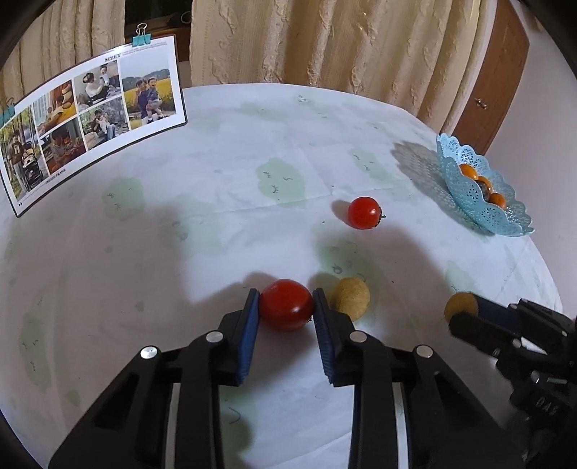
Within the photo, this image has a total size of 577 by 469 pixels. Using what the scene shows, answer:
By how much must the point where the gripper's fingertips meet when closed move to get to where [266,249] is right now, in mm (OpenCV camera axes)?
(-14, -27, 25)

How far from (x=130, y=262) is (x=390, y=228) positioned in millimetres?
216

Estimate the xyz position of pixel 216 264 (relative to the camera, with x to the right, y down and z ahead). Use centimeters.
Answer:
(-4.6, 1.7, 14.1)

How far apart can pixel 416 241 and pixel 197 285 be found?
18.8cm

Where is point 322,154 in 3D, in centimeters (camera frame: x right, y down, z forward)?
(4.3, -9.9, 24.7)

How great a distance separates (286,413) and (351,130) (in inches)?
14.22

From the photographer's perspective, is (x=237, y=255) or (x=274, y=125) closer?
(x=237, y=255)

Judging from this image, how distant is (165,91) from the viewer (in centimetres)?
21.7

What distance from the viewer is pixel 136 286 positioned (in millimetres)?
120

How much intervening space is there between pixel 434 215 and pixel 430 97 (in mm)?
904

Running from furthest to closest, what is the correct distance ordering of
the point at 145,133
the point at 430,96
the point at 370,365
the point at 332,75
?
1. the point at 430,96
2. the point at 332,75
3. the point at 145,133
4. the point at 370,365

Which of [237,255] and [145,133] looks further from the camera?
[145,133]

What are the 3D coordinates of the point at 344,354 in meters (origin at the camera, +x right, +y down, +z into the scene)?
(0.022, 0.044, 0.073)

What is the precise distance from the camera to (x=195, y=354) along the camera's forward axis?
0.222 feet

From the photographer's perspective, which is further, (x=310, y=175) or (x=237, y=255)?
(x=310, y=175)

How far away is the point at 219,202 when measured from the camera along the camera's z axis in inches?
6.95

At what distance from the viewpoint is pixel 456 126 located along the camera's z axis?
1.072 meters

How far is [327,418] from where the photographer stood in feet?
0.297

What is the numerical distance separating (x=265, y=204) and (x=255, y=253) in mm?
50

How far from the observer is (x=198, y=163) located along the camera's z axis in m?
0.205

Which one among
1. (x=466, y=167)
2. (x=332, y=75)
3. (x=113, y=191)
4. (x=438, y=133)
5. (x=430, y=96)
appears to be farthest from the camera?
(x=438, y=133)

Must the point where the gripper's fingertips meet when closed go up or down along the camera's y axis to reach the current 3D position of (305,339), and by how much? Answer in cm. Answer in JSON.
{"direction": "down", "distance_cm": 2.4}

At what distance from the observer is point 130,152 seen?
0.210m

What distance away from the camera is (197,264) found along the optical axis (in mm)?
139

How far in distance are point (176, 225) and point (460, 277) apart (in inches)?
10.14

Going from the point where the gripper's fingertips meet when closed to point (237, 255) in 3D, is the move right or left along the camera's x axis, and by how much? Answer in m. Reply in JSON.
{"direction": "left", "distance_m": 0.033}

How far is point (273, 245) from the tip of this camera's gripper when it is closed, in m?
0.041
